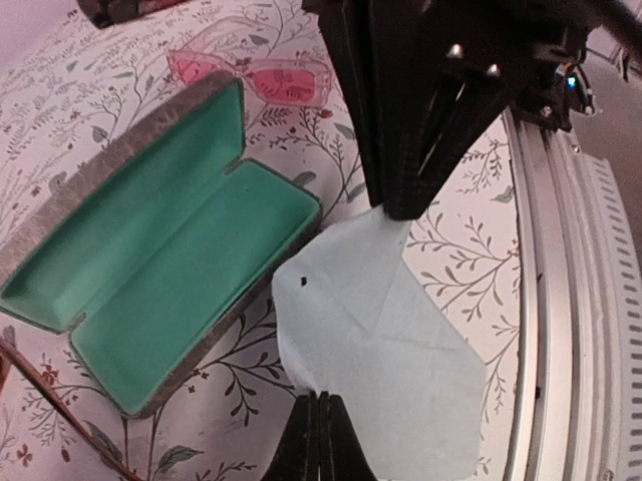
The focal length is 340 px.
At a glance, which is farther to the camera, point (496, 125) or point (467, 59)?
point (496, 125)

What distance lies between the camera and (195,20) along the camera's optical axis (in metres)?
0.365

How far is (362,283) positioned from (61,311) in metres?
0.158

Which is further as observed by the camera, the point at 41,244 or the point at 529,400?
the point at 529,400

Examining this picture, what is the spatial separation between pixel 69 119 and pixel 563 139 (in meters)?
0.486

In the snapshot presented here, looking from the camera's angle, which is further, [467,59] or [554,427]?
[554,427]

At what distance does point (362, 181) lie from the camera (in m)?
0.228

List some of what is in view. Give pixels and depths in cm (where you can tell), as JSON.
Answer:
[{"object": "pink-framed sunglasses", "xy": [256, 75], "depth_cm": 26.8}, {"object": "open case", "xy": [172, 261], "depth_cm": 18.3}, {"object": "pale blue cloth", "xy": [381, 342]}]

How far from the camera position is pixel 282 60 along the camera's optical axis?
306 mm

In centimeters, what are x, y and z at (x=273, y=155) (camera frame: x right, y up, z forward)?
(-3.2, 5.7, 23.9)

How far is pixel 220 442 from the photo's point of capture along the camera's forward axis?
0.473ft

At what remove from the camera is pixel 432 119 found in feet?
0.391

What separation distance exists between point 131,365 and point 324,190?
15.7cm

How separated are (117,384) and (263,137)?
19.3 centimetres

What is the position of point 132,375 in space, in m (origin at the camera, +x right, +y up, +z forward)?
(-0.096, -0.072, 0.150)

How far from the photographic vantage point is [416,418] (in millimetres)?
140

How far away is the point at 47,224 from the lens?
109mm

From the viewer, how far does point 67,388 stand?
14.9 centimetres
